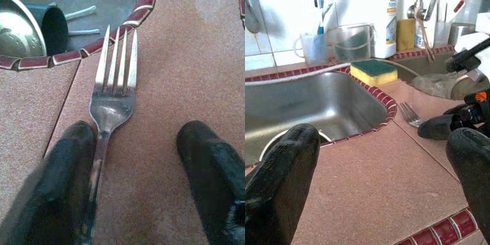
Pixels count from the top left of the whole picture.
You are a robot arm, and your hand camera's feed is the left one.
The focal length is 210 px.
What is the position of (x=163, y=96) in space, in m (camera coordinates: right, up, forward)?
(0.022, 0.015, 0.115)

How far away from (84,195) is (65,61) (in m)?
0.082

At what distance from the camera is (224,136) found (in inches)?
4.19

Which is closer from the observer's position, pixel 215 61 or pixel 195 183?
pixel 195 183

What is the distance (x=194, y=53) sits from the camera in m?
0.128

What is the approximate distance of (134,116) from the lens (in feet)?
0.360

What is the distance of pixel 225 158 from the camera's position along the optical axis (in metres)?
0.069

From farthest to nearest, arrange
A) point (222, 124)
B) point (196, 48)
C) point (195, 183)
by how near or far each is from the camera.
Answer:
point (196, 48), point (222, 124), point (195, 183)

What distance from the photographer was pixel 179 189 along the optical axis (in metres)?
0.095

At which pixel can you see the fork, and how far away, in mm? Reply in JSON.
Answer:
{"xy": [112, 94], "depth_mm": 111}

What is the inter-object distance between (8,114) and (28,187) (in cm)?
6.3

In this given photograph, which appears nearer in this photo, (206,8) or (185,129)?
(185,129)

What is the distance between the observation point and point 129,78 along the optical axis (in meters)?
0.117

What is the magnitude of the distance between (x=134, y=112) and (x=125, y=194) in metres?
0.042

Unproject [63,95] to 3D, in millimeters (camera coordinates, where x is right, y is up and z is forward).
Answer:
(-33, 15, 114)

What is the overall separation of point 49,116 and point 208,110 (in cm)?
8.5

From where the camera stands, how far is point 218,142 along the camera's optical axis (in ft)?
0.261

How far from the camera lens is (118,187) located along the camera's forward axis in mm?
94
